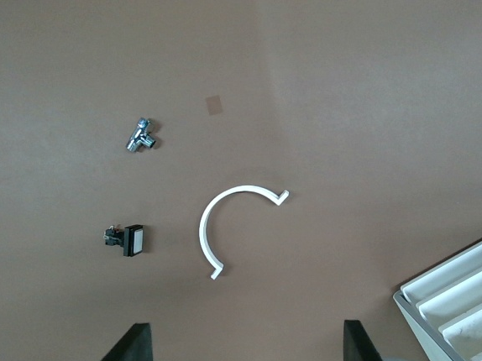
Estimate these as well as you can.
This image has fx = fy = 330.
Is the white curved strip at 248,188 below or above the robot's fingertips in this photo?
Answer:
Above.
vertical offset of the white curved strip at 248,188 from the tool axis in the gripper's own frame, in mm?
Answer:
56 mm up.
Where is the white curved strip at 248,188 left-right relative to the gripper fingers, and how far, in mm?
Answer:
25 mm left.
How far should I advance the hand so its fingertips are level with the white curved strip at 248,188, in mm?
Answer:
394 mm.
